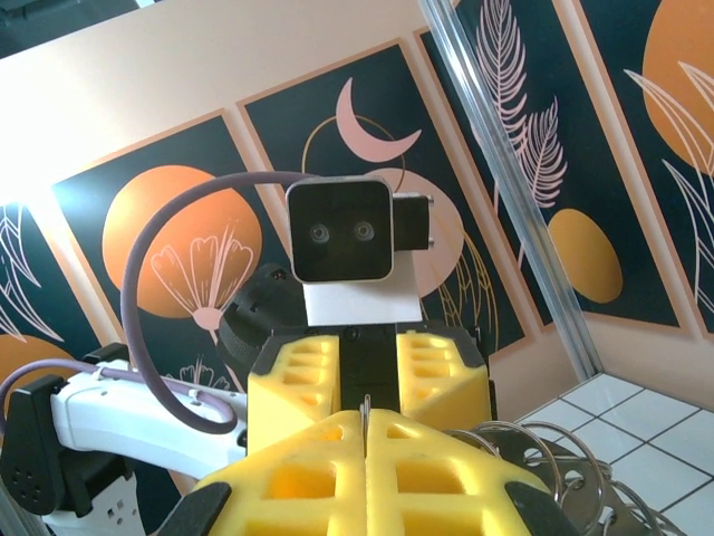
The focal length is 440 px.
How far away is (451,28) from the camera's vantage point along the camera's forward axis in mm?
795

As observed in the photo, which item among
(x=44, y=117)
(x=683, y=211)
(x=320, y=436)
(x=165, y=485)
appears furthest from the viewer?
(x=165, y=485)

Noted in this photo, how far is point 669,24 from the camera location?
0.460 m

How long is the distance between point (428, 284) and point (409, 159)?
0.236m

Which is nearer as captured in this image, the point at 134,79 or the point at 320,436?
the point at 320,436

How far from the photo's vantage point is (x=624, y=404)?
2.317 feet

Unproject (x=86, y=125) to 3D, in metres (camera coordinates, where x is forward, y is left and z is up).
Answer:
(0.722, 0.447, 0.243)

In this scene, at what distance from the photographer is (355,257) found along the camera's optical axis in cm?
18.4

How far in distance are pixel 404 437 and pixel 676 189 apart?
613 mm

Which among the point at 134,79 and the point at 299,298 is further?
the point at 134,79

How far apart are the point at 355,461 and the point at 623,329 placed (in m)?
0.823

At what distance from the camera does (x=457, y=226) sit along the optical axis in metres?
0.839

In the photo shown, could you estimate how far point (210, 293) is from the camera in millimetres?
767

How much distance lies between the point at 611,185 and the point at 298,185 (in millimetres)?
610

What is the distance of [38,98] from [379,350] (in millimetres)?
809

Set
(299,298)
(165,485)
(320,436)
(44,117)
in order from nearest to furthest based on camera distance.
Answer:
(320,436), (299,298), (44,117), (165,485)

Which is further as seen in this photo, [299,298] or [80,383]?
[80,383]

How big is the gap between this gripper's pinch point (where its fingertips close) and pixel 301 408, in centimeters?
2.3

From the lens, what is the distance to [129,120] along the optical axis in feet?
2.404

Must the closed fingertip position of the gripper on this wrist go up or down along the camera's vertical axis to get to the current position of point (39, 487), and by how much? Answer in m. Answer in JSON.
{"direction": "down", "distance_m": 0.140}

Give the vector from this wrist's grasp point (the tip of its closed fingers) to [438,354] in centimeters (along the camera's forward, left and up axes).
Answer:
(5.1, -2.5, 0.8)

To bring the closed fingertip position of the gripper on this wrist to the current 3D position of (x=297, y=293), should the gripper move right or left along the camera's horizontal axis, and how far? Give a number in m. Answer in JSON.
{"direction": "left", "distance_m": 0.039}

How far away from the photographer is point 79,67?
2.349 ft

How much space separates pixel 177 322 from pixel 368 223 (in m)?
0.667

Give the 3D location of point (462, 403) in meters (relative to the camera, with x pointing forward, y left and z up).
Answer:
(0.117, -0.028, -0.035)

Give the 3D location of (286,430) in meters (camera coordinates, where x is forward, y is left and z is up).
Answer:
(0.112, 0.018, -0.040)

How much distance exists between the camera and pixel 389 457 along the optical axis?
0.231 ft
